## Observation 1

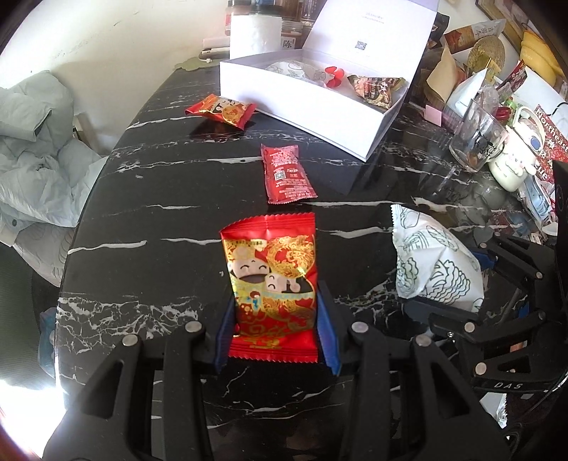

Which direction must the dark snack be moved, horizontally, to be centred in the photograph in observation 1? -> left
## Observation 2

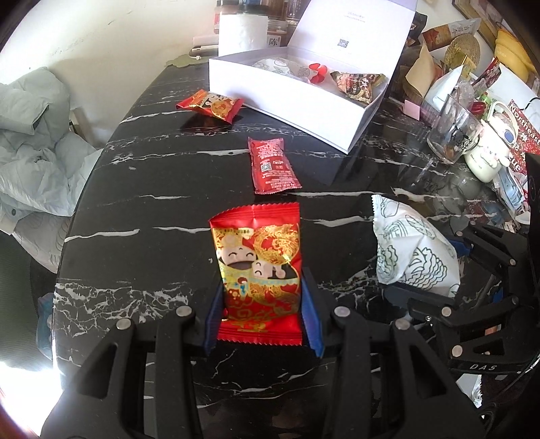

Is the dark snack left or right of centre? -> right
